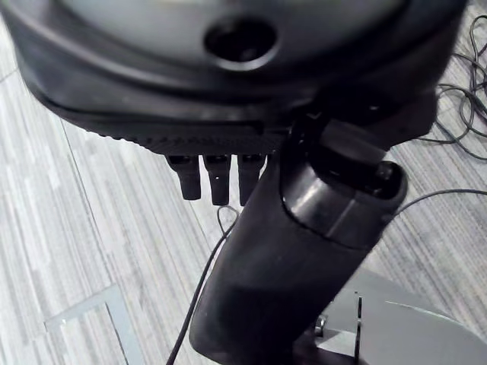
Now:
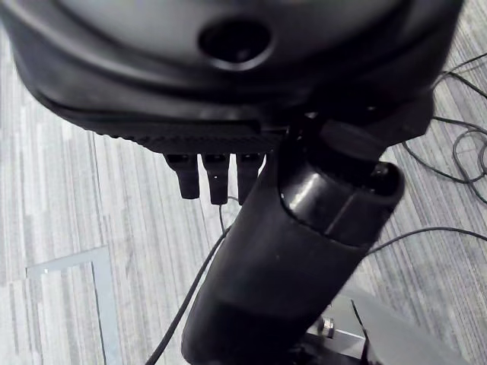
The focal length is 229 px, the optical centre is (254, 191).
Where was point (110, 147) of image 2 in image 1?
[99, 185]
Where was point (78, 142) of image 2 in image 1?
[67, 187]
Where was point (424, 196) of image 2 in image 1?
[414, 165]
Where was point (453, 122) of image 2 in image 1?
hidden
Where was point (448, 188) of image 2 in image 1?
[436, 152]
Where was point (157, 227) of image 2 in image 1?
[161, 254]
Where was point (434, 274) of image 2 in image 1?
[442, 240]
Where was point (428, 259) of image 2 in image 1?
[433, 226]
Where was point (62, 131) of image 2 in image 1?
[49, 180]
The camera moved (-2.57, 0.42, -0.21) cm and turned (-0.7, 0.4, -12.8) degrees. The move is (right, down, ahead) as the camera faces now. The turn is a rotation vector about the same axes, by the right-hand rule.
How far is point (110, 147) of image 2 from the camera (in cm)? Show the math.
Same point in image 1: (99, 185)
Lens distortion: small
Corrected for the turn = (99, 185) rotated by (0.7, -0.4, 12.8) degrees = (102, 148)
Shift in x = 102 - 110 = -8 px, too small to triangulate
Estimated depth ≈ 74.7 cm
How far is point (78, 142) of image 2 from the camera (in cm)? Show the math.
Same point in image 1: (67, 187)
Lens distortion: small
Corrected for the turn = (67, 187) rotated by (0.7, -0.4, 12.8) degrees = (70, 142)
Shift in x = 70 - 78 = -8 px, too small to triangulate
Estimated depth ≈ 77.2 cm
